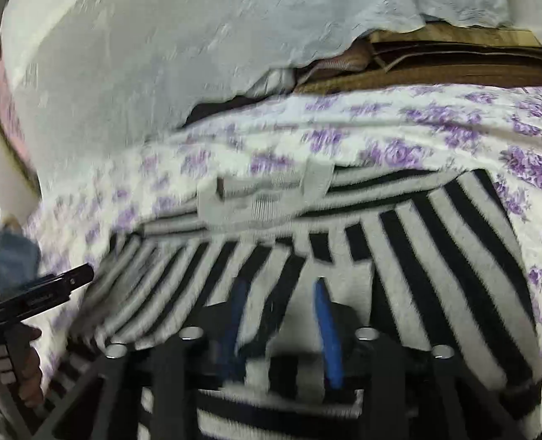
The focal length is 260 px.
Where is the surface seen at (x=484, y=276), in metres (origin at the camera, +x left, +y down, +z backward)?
(-0.121, 0.032, -0.106)

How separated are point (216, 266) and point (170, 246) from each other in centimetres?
9.5

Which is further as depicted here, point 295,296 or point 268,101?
point 268,101

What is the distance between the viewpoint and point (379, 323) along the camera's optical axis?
0.123 metres

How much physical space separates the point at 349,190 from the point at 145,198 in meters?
0.333

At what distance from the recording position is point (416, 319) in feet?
0.374

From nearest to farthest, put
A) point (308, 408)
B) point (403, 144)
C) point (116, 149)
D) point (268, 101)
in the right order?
point (308, 408) < point (403, 144) < point (268, 101) < point (116, 149)

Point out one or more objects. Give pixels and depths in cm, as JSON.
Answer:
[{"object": "grey collar", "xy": [266, 195], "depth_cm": 25.8}, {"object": "black-and-white striped garment", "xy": [424, 254], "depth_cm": 13.9}, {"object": "pale blue-white sheet", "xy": [195, 20], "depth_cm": 44.2}]

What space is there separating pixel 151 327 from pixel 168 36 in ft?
2.091

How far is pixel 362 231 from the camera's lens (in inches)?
6.95

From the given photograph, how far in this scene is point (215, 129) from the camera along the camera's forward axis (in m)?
0.435

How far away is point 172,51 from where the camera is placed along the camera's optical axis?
505mm

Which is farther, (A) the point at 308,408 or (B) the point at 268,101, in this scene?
(B) the point at 268,101

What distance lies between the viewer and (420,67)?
0.374 metres

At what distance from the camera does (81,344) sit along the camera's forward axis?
0.604ft

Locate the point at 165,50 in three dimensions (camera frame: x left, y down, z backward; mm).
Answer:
(272, -427, -504)

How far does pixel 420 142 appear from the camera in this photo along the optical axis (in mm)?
221
